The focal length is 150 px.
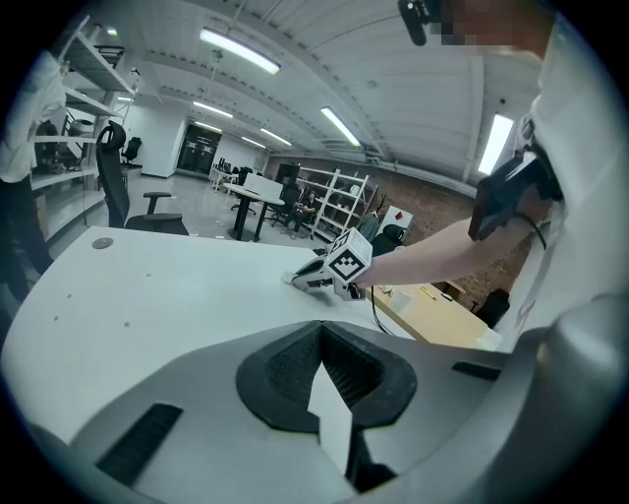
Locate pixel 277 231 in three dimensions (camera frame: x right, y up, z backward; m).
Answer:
(-0.893, 0.407, -3.209)

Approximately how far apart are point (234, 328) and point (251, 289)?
0.104 m

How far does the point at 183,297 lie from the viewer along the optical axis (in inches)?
7.79

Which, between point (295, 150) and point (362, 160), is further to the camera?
point (295, 150)

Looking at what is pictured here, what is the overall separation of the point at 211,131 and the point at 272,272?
7592 mm

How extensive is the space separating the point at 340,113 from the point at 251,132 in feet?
13.904

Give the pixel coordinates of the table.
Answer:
(148, 295)

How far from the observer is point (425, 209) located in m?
2.932

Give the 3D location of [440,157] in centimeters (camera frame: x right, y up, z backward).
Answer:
(252.2, 189.5, -223.1)

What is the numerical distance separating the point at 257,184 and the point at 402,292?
2.202m

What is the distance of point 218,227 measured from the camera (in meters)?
2.233

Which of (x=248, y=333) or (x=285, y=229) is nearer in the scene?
(x=248, y=333)

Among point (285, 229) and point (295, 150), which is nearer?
point (285, 229)

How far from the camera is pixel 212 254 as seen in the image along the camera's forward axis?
0.344 m

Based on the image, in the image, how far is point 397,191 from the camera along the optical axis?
337.2 cm

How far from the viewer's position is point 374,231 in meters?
3.195

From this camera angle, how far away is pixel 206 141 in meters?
4.426

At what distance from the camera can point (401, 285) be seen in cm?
74.9
